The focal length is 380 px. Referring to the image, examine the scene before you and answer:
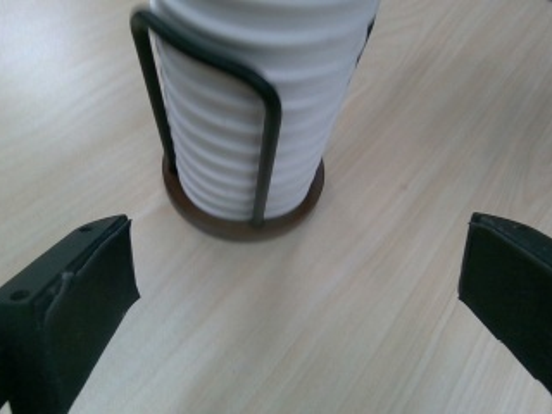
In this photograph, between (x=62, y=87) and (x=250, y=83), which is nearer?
(x=250, y=83)

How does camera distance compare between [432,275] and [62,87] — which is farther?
[62,87]

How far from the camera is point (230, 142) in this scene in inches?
6.41

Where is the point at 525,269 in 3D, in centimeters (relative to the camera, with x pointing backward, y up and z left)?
(-7.5, -1.2, -4.9)

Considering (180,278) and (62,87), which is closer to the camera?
(180,278)

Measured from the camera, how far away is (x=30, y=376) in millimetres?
60

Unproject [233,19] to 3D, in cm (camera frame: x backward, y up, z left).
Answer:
(-11.5, 5.8, 1.3)

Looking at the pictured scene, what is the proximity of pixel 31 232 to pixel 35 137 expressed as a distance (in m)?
0.07

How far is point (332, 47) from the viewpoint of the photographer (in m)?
0.13

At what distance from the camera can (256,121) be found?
15.0 centimetres

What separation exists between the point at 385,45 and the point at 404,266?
231mm

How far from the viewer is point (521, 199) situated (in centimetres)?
30.0

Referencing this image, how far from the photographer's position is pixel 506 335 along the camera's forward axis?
8.1cm

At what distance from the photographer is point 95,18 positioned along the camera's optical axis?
1.043ft

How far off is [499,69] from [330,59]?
333 mm

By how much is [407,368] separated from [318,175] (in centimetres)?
12.8

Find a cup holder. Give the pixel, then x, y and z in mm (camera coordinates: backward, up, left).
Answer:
(244,221), at (-226, -9, 19)

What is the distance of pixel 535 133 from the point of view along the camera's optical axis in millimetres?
344
